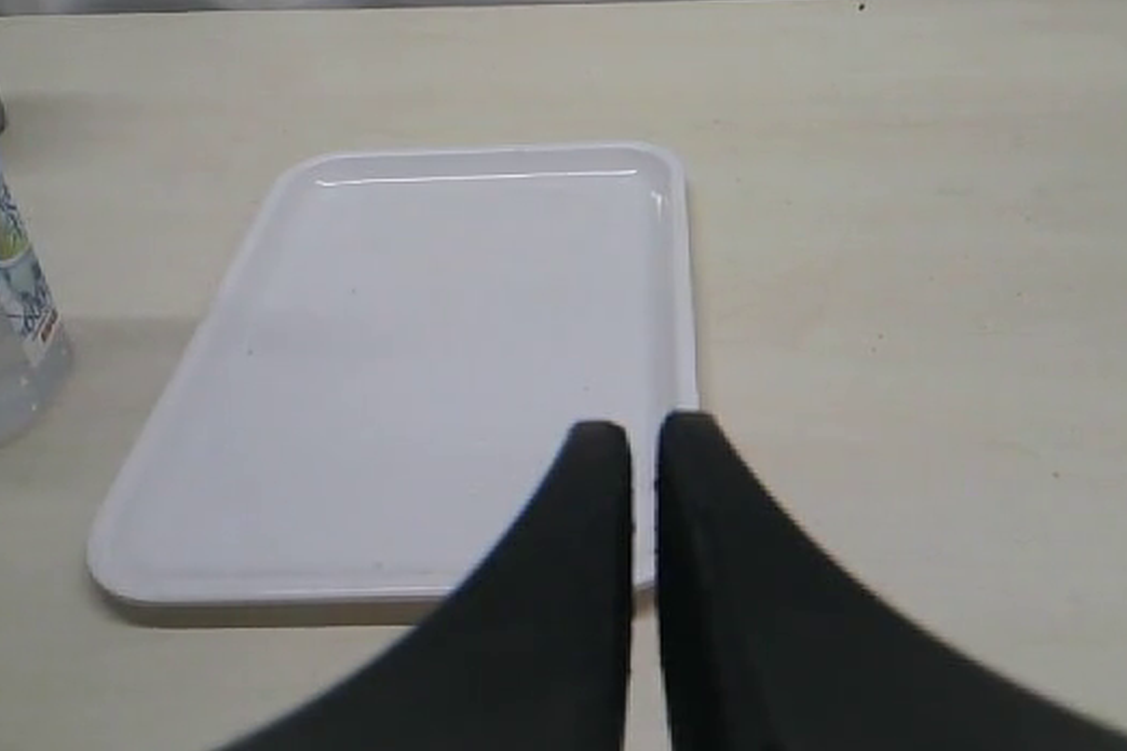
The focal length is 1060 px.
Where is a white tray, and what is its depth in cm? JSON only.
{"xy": [422, 311], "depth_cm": 43.4}
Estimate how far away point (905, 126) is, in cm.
54.7
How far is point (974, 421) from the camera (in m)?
0.374
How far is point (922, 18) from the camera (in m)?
0.656
